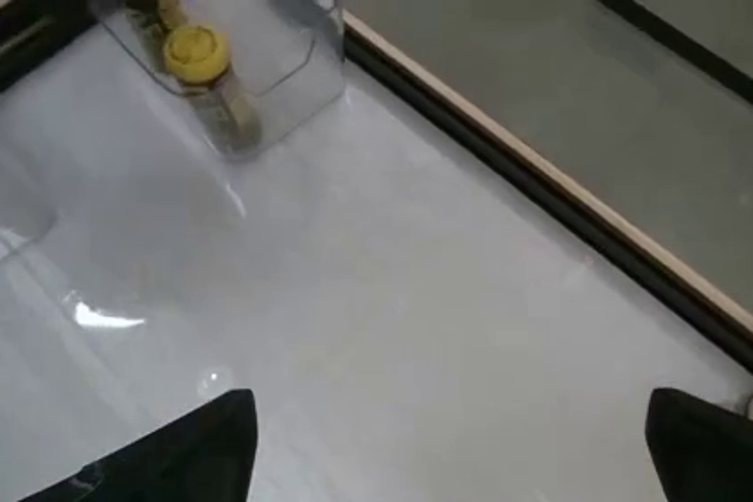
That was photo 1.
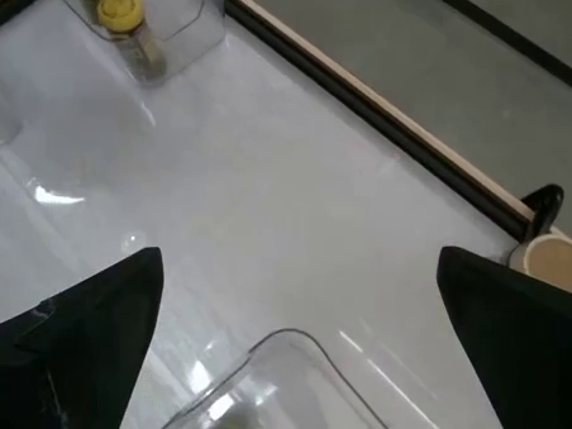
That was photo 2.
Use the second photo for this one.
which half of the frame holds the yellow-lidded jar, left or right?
left
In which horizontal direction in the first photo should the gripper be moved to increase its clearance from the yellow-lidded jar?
right
